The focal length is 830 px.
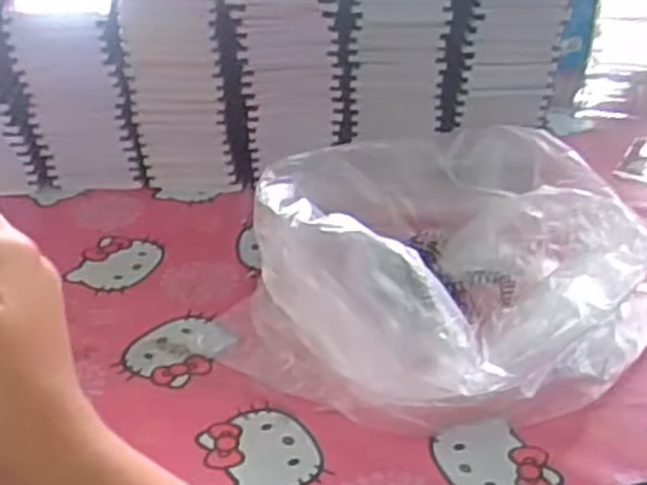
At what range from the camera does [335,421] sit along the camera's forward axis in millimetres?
588

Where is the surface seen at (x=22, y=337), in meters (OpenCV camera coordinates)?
(-0.098, 0.031, 0.272)

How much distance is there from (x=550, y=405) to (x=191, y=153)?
44.8 cm

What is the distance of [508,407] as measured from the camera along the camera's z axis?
564mm

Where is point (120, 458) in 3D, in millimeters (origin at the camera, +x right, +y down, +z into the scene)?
(-68, 72, 275)

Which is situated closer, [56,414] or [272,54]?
[56,414]

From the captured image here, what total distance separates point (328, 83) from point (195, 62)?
12.4 centimetres

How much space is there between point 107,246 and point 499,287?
1.184 feet

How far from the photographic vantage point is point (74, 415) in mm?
274

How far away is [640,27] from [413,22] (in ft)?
2.321

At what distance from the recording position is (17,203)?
0.857 metres

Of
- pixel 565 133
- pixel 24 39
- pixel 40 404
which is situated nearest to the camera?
pixel 40 404

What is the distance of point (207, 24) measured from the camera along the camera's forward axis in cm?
77.9

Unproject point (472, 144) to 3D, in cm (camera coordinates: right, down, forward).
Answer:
(12.9, -8.4, 73.1)

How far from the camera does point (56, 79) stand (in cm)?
80.7

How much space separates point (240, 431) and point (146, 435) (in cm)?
6.7

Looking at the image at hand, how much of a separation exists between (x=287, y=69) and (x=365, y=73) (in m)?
0.075

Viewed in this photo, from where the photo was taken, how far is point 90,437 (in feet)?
0.898

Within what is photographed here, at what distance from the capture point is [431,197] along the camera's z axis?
2.409 feet

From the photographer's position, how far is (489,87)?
0.811m

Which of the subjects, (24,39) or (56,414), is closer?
(56,414)

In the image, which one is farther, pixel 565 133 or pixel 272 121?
pixel 565 133

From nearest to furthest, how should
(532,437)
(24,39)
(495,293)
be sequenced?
(532,437), (495,293), (24,39)
